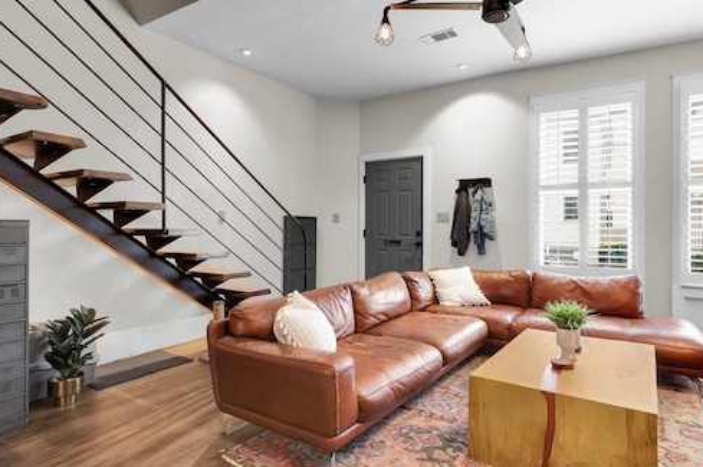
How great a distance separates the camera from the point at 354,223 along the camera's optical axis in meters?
6.10

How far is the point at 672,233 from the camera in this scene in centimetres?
404

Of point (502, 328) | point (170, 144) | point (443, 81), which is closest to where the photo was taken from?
point (502, 328)

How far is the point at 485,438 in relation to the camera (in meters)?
2.07

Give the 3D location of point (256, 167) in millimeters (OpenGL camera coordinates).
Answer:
(-1165, 824, -5204)

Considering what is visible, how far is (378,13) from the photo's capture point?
355 centimetres

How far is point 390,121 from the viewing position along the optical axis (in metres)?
5.83

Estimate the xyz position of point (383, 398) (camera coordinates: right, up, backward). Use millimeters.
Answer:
(172, -876, -2219)

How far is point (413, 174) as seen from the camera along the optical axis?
5626mm

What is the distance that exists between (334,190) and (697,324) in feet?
14.9

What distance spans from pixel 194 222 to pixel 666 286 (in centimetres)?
491

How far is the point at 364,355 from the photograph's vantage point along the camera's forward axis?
8.49 ft

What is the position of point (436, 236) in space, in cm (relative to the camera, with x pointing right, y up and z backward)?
(113, -3, -544)

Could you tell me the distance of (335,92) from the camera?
18.9ft

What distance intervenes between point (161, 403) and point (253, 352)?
3.90 ft

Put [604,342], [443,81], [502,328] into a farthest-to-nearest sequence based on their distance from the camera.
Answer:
[443,81], [502,328], [604,342]

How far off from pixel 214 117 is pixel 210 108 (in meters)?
0.10

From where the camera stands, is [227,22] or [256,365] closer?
[256,365]

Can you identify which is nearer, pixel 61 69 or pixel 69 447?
pixel 69 447

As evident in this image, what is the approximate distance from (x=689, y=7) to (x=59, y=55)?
524 centimetres

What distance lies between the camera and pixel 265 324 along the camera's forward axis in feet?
8.10

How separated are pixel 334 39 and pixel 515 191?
268 cm

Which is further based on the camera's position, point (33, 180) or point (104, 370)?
point (104, 370)
